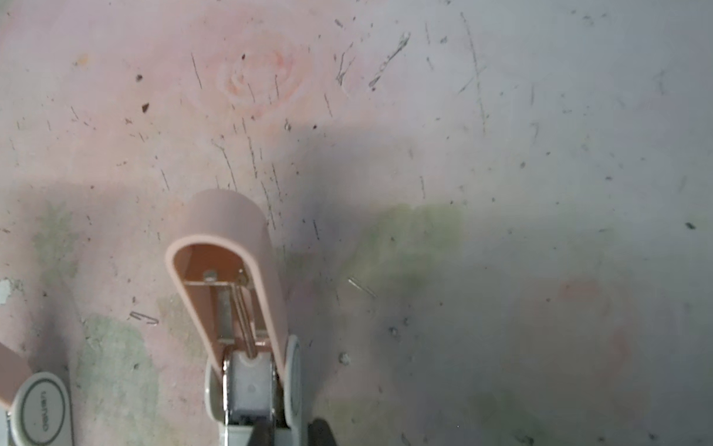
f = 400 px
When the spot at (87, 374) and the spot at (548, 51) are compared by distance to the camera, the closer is the spot at (87, 374).
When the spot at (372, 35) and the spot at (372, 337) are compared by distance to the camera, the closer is the spot at (372, 337).
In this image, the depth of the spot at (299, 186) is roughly 15.6 centimeters.
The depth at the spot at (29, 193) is 15.3 centimeters.
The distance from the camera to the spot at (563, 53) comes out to 16.8 centimeters.
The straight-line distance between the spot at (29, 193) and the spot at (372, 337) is 15.8 centimeters.
